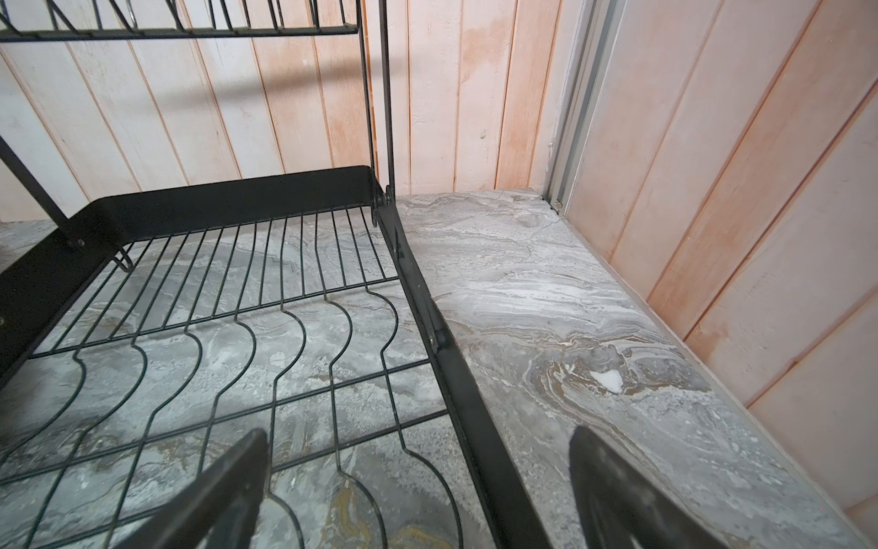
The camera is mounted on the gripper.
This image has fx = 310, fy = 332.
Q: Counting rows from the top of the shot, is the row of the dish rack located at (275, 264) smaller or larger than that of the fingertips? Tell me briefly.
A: The row number is smaller for the dish rack located at (275, 264).
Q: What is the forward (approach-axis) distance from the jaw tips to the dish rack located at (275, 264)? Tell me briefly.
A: Estimated 0.240 meters.
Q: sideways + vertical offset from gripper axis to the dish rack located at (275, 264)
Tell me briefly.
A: Shift 0.150 meters to the left and 0.057 meters down.
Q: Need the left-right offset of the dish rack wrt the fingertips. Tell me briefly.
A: Approximately 0.150 meters to the left.
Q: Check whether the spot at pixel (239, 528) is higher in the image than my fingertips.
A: No.
